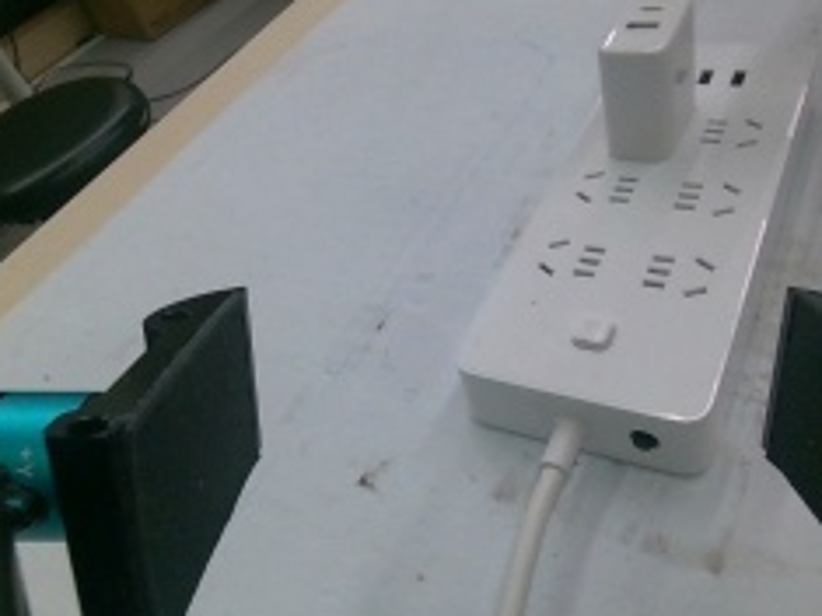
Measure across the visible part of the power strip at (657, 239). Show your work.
Physical span ≈ 8.4 cm
Opposite edges: (539, 209), (753, 265)
Apparent span = √((753 − 539)² + (265 − 209)²) = 221 px
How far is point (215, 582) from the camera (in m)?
0.26
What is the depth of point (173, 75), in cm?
230.6
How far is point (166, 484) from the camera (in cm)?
7.9
